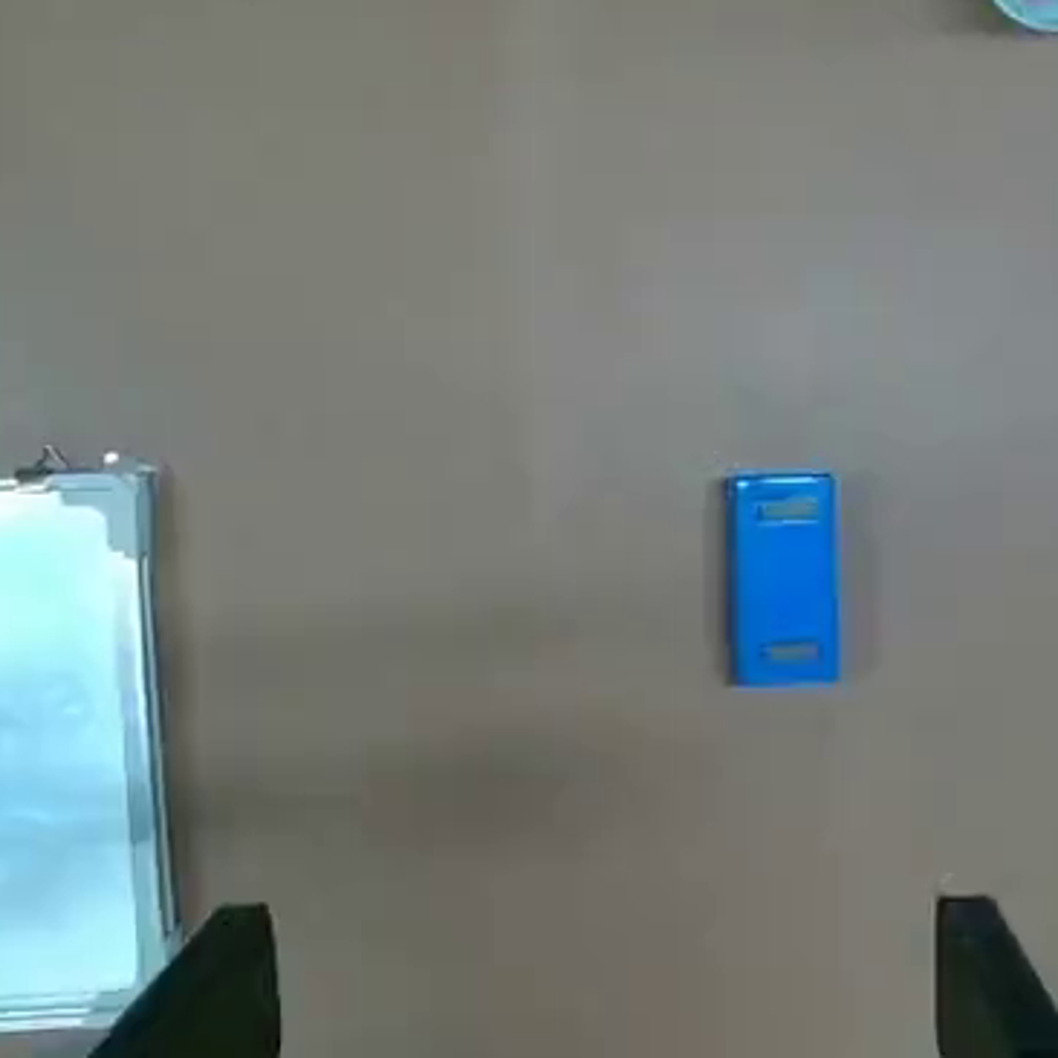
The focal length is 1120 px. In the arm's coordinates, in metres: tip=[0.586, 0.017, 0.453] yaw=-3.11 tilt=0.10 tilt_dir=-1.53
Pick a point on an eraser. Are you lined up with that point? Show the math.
Eraser: at (781, 576)
Spot straight below the gripper: (665, 599)
Offset right in the picture ≈ 0.059 m
Offset up in the picture ≈ 0.014 m
Picture right, in the arm's axes = (cos(yaw), sin(yaw)) = (cos(-3.11), sin(-3.11)) = (-1.000, -0.032)
Picture up, in the arm's axes = (-sin(yaw), cos(yaw)) = (0.032, -1.000)
Move = offset right * picture right + offset up * picture up = 0.059 * (-1.000, -0.032) + 0.014 * (0.032, -1.000) = (-0.059, -0.016) m
Target = tip + move = (0.586, 0.017) + (-0.059, -0.016) = (0.527, 0.001) m
Length of the move = sqrt((-0.059)^2 + (-0.016)^2) = 0.061 m
Lined up (within 0.02 m)? 0.061 >= 0.02, so no
